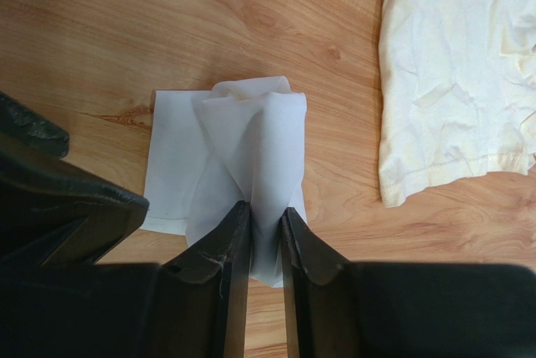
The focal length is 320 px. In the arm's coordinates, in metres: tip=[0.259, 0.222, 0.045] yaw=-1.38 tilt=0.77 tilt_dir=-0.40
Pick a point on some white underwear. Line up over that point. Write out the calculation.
White underwear: pixel (253, 141)
Spot straight below the gripper: (240, 195)
Error right in the image ≈ -0.007 m, ignoring height (the point only appears right of the landing spot because of the viewpoint)
Error up in the image ≈ 0.035 m
Image right, in the arm's axes = (cos(yaw), sin(yaw)) = (cos(-1.38), sin(-1.38)) = (0.190, -0.982)
Image up, in the arm's axes = (-sin(yaw), cos(yaw)) = (0.982, 0.190)
Move = error right × image right + error up × image up = -0.007 × (0.190, -0.982) + 0.035 × (0.982, 0.190) = (0.033, 0.014) m
Goal = tip + move = (0.259, 0.222) + (0.033, 0.014) = (0.292, 0.236) m
Length of the move = √(0.033² + 0.014²) = 0.036 m
Lined up before the move (within 0.02 m)? 0.036 ≥ 0.02, so no
